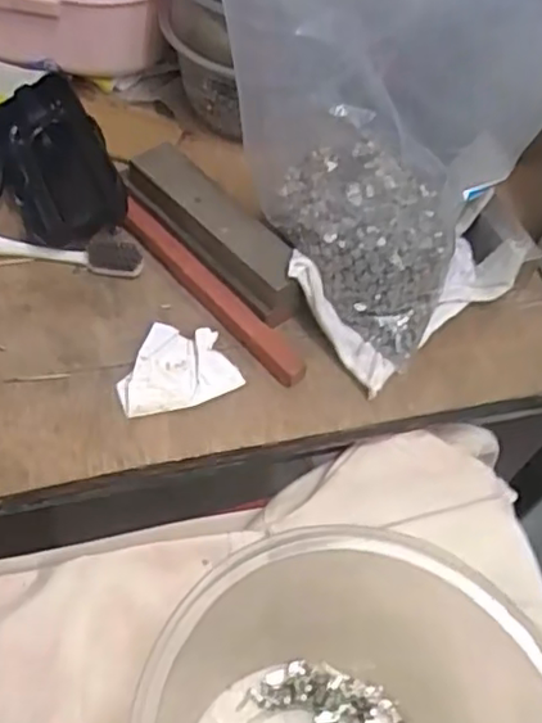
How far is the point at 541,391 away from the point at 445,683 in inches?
5.54

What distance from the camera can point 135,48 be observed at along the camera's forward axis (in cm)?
44.1

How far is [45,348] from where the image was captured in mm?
341

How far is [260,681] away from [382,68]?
27.2cm

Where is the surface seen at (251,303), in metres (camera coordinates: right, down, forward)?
(-0.010, -0.028, 0.358)

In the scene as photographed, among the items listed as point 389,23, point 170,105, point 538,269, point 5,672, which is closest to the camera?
point 5,672

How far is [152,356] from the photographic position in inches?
13.18

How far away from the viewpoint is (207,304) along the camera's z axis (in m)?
0.37

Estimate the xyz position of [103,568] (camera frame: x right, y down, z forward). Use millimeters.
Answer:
(-68, 83, 304)

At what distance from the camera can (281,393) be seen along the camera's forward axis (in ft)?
1.13

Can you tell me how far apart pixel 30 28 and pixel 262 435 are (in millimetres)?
275

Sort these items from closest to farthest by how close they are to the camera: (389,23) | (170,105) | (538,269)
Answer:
(389,23), (538,269), (170,105)

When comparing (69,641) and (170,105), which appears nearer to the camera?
(69,641)

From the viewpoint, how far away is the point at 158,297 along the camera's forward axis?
369mm

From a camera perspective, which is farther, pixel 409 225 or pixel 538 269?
pixel 538 269

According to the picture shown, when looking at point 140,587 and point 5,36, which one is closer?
point 140,587

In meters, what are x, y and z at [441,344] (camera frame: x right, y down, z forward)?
(0.083, -0.009, 0.374)

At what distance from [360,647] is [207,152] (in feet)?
0.93

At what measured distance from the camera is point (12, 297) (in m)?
0.35

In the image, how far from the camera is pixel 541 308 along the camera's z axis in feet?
1.32

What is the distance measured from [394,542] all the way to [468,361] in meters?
0.13

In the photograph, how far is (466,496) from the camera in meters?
0.36

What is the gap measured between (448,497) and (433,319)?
0.09 meters
